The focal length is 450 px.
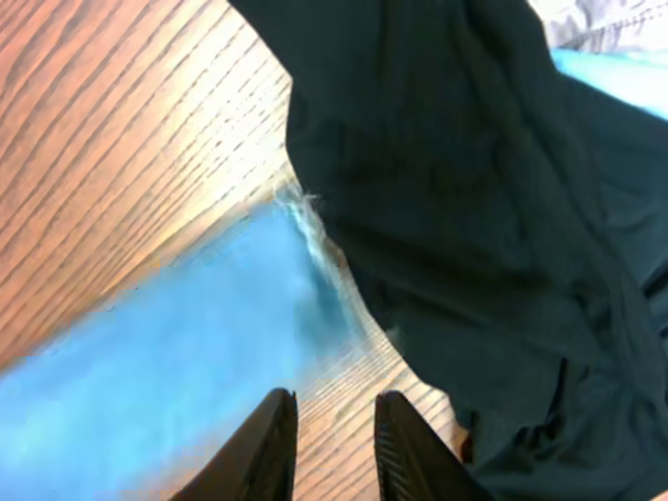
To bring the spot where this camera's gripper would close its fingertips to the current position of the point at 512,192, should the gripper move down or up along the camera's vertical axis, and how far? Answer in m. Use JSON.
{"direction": "up", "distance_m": 0.059}

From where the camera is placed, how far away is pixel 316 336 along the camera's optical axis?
0.954 feet

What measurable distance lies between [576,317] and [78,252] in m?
0.282

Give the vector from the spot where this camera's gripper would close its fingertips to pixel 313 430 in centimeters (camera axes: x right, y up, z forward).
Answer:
(-1.4, -9.1, 22.0)

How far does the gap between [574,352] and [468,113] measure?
0.488 ft

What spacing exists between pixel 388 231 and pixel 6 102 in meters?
0.218

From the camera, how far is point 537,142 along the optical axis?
0.171 meters

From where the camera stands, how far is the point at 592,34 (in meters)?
0.227

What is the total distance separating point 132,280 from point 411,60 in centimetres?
20.8

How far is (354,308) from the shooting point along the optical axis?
0.934ft

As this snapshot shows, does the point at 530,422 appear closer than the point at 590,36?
No

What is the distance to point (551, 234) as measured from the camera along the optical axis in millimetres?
198

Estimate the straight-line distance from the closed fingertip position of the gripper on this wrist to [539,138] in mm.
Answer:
133

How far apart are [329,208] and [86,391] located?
212 mm

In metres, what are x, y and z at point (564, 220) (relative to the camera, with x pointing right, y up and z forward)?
(0.098, 0.013, 0.190)

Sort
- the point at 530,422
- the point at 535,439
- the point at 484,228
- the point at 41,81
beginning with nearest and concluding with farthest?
the point at 484,228 < the point at 41,81 < the point at 530,422 < the point at 535,439

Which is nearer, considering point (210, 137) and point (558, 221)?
point (558, 221)

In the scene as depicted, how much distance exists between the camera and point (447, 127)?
17.6cm

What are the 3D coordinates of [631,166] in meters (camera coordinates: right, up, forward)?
(0.126, 0.036, 0.189)

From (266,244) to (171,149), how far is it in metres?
0.075

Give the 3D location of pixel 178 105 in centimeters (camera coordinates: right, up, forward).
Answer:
(-8.4, 7.9, 24.4)

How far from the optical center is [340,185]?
22.8cm

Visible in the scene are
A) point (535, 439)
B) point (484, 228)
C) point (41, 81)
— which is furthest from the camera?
point (535, 439)

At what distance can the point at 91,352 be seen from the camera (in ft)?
0.959

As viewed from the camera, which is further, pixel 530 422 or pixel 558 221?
pixel 530 422

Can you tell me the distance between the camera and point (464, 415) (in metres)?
0.300

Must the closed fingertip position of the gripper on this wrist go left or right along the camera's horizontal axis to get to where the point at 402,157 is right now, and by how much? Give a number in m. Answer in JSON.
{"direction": "right", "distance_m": 0.031}
